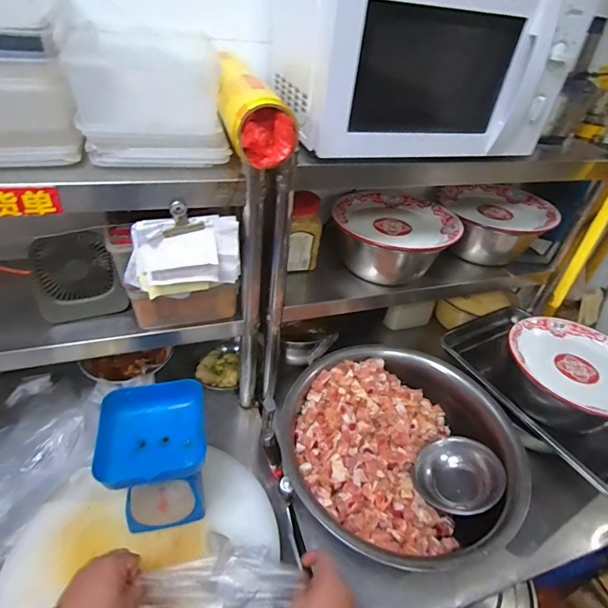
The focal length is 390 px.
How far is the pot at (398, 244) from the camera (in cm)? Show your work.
Opposite edges: (336, 230), (463, 230)
Actual span ~ 30.2 cm
Span in pixels = 463 - 336 = 127 px
Distance = focal length * actual span / span in pixels = 390 * 30.2 / 127 = 92.7 cm
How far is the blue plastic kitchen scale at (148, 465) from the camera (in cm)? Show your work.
Opposite edges: (148, 384), (148, 531)
Actual span ~ 24.0 cm
Span in pixels = 531 - 384 = 147 px
Distance = focal length * actual span / span in pixels = 390 * 24.0 / 147 = 63.7 cm
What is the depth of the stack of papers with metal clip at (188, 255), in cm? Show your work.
Opposite edges: (124, 272), (240, 272)
Actual span ~ 18.1 cm
Span in pixels = 240 - 124 = 116 px
Distance = focal length * actual span / span in pixels = 390 * 18.1 / 116 = 60.9 cm
